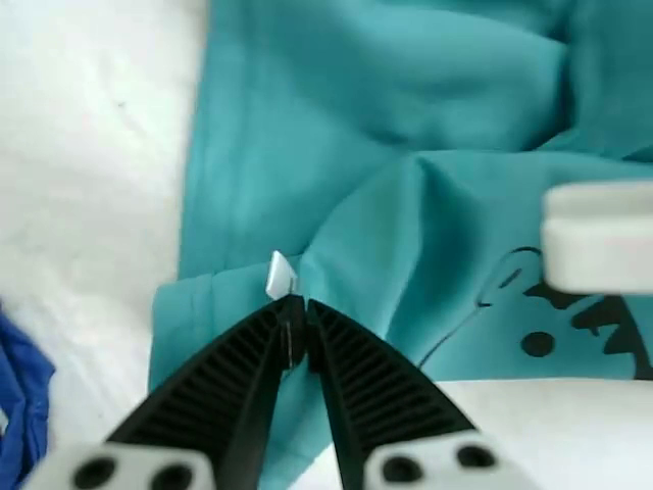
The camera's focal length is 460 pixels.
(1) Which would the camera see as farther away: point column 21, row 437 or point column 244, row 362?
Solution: Point column 21, row 437
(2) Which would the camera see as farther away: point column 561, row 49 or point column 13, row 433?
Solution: Point column 13, row 433
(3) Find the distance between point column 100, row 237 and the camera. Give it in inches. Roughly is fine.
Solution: About 7 in
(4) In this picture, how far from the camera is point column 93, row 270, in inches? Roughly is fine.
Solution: About 7 in
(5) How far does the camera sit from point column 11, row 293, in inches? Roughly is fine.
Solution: About 7 in
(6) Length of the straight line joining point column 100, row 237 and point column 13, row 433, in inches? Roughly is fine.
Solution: About 3 in
